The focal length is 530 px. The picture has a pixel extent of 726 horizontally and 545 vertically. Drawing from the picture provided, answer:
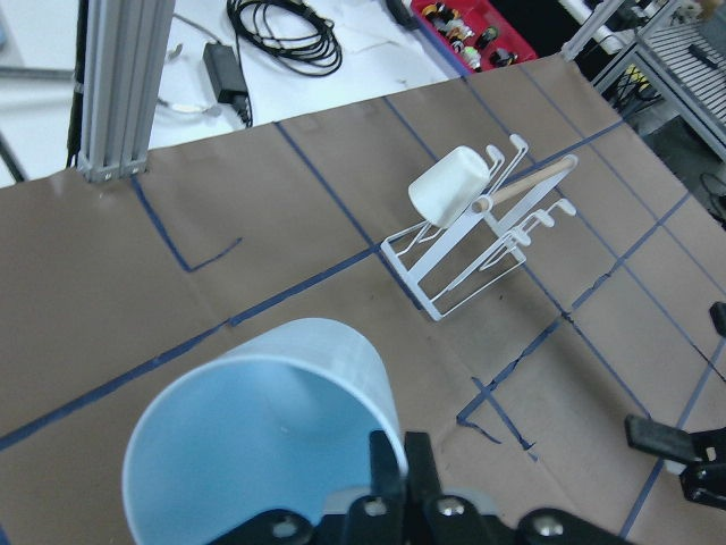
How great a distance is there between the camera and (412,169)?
0.849m

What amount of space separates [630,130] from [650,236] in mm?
369

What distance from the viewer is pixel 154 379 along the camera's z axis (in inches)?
19.87

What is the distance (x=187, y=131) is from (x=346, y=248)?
30.8 cm

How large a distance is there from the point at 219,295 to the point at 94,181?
0.184 meters

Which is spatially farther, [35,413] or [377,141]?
[377,141]

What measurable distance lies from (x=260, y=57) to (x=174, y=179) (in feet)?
1.363

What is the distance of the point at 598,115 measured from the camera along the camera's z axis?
4.168ft

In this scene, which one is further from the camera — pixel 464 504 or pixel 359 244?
pixel 359 244

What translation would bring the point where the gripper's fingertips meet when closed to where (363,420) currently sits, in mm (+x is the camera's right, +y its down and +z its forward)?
(-13, -2, 40)

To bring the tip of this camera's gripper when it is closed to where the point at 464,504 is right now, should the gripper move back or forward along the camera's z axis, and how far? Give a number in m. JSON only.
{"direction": "back", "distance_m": 0.046}

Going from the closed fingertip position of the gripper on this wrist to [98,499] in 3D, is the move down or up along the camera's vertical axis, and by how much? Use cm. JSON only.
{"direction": "down", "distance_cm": 12.8}

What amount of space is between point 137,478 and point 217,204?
1.733 ft

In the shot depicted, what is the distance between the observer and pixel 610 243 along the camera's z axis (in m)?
1.000

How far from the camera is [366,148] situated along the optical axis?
82.5 centimetres

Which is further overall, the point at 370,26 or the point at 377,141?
the point at 370,26

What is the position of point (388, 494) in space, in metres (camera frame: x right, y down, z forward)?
(0.005, 0.051, 0.122)

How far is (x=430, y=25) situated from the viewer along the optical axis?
3.995 ft

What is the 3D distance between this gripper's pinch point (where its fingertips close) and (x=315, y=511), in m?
0.043

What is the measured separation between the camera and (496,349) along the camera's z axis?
2.383ft

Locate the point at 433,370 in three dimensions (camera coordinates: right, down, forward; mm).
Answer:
(85, 120, 658)

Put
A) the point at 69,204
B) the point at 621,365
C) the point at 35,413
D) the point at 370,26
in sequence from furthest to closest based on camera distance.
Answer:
the point at 370,26
the point at 621,365
the point at 69,204
the point at 35,413

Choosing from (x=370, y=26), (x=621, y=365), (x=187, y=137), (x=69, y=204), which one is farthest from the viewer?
(x=370, y=26)

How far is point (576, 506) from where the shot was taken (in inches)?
25.54

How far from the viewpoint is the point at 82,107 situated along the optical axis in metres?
0.519

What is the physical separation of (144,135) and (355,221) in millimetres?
290

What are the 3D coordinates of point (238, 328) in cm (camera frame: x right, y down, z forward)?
(-13.8, 5.9, 57.2)
